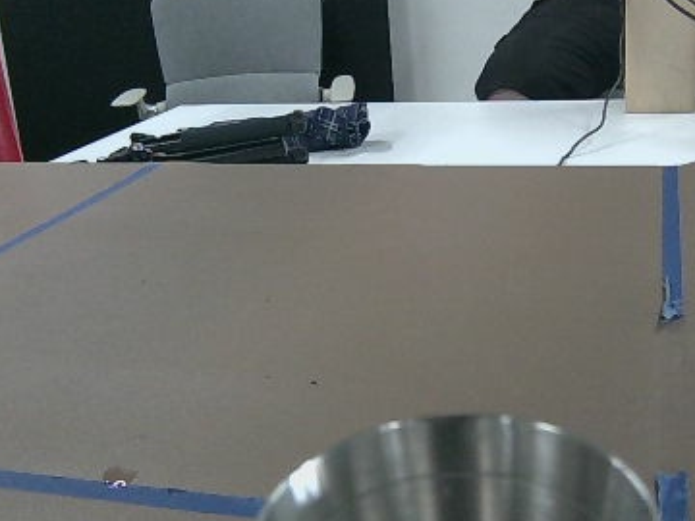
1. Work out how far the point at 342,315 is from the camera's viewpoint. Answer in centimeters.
Roughly 44.0 cm.
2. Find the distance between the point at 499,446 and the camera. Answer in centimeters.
12.9 cm from the camera.
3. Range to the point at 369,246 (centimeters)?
Its depth is about 52.3 cm.
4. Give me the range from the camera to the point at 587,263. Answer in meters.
It's roughly 0.467 m from the lens.
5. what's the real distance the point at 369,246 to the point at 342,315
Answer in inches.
Straight line: 3.6 in.
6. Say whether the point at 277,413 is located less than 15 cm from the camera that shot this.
No.
